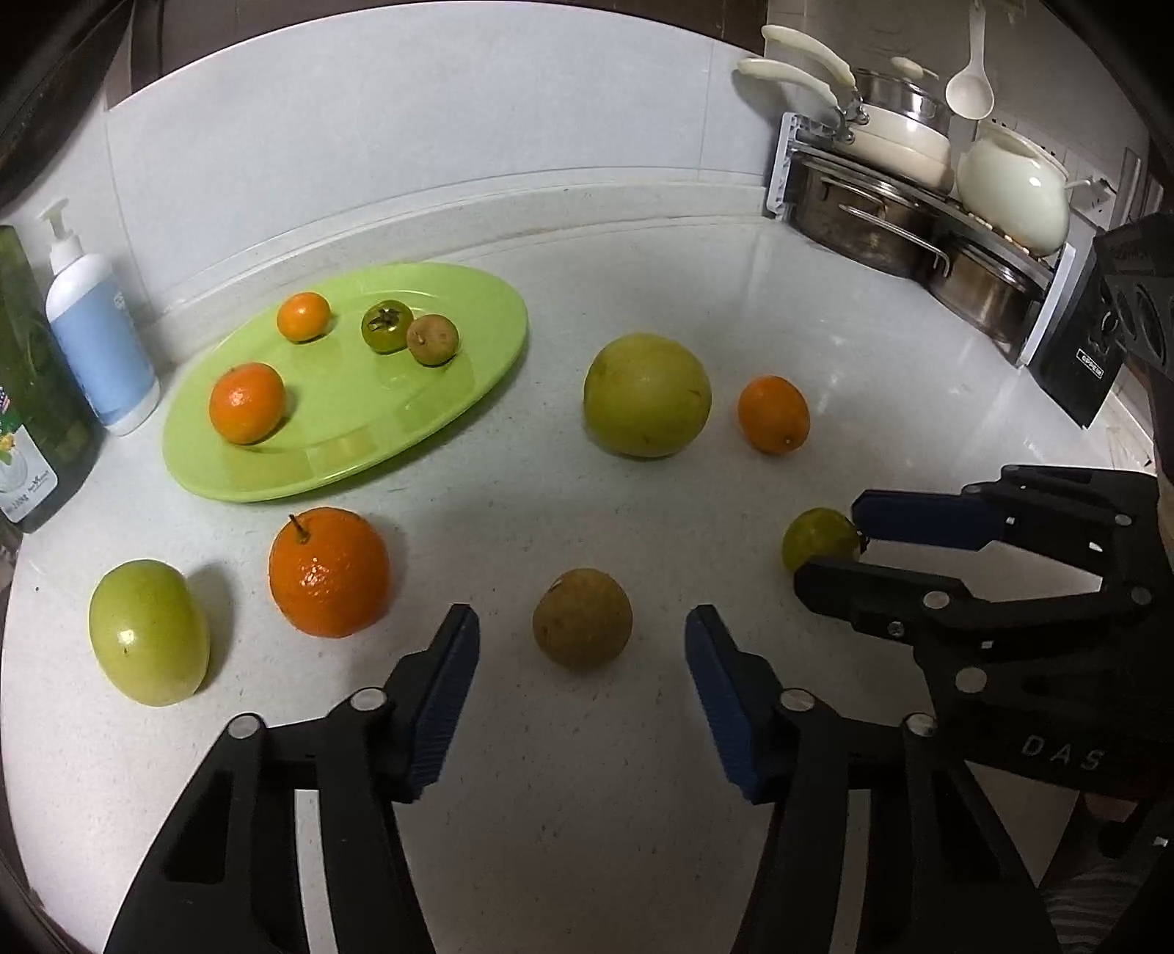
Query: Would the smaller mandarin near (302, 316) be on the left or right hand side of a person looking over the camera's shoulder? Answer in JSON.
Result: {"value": "left"}
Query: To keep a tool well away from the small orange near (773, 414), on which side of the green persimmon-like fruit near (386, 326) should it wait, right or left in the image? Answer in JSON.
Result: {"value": "left"}
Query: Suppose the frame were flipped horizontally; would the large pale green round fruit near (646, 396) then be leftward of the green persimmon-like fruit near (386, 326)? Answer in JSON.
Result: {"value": "yes"}
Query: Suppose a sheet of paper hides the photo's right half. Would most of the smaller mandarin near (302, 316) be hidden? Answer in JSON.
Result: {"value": "no"}
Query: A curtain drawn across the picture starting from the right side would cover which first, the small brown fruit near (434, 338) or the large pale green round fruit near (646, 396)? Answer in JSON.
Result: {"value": "the large pale green round fruit"}
